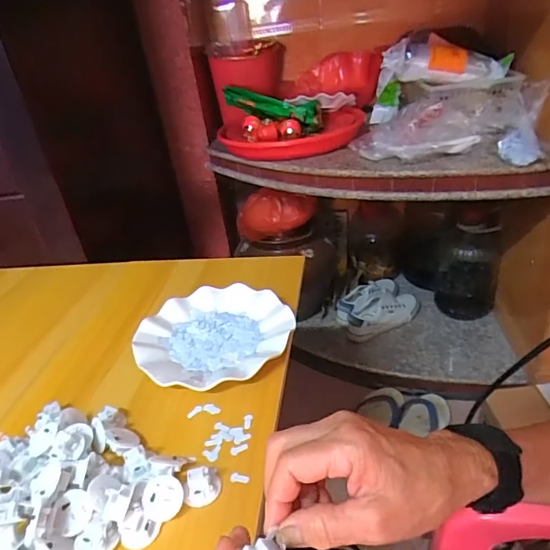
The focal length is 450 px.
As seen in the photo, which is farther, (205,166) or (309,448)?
(205,166)

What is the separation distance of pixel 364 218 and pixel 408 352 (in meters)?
0.442

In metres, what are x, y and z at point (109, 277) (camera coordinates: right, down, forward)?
(-0.272, 0.004, 0.739)

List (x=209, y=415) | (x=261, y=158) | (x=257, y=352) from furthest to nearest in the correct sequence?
(x=261, y=158), (x=257, y=352), (x=209, y=415)

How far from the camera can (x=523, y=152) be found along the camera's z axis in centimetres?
81.6

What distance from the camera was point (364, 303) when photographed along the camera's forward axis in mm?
1282

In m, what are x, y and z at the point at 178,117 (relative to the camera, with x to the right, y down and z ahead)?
(-0.255, -0.418, 1.193)

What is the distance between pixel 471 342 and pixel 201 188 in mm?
855

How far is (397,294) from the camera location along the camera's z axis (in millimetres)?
1342

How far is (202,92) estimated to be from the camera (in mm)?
1171

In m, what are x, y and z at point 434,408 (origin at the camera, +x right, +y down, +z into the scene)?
(0.381, 0.320, 1.076)

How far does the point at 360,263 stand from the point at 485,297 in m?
0.386

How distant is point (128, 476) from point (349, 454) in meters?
0.235

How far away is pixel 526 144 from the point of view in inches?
32.21

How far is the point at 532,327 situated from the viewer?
116.4cm

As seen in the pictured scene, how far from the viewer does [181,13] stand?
115.2 cm

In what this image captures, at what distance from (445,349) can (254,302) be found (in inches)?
31.21

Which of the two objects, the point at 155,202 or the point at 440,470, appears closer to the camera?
the point at 440,470

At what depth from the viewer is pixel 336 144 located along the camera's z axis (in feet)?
3.259

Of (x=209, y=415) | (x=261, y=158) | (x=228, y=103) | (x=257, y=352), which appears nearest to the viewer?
(x=209, y=415)

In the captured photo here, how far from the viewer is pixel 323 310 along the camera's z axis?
1.361 metres

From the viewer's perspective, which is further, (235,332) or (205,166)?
(205,166)

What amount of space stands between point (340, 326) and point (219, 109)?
2.268ft
